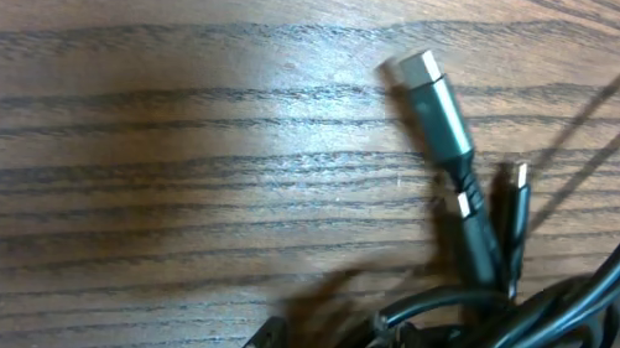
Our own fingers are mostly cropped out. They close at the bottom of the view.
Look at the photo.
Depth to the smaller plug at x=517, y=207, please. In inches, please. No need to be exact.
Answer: 5
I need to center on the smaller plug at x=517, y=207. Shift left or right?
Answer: right
